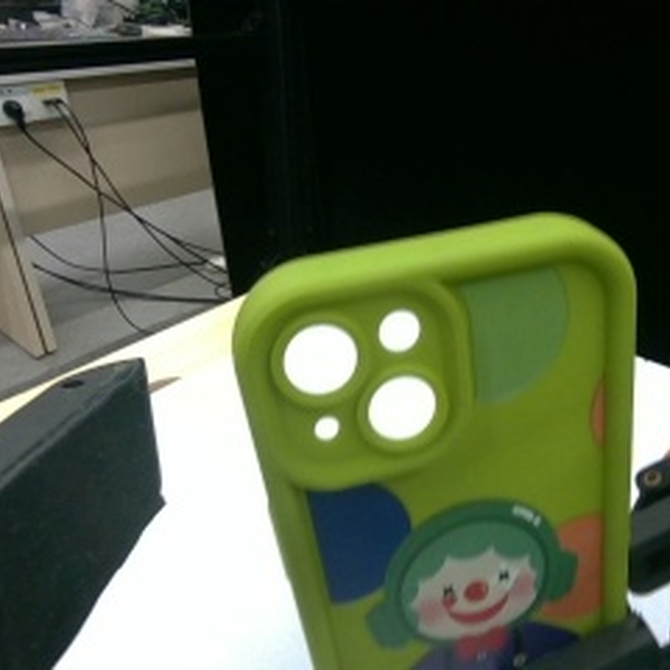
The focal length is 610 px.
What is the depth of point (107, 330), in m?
1.73
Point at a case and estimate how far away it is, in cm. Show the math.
Location: (464, 462)
Endpoints: (266, 488), (628, 421)
Apparent size = √((628 - 266)² + (488 - 421)²) = 368 px
Actual size ≈ 7.3 cm
Distance = focal length · actual size / apparent size = 610 · 7.3 / 368 = 12.1 cm
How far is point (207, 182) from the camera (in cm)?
178.3
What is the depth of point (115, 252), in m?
1.99
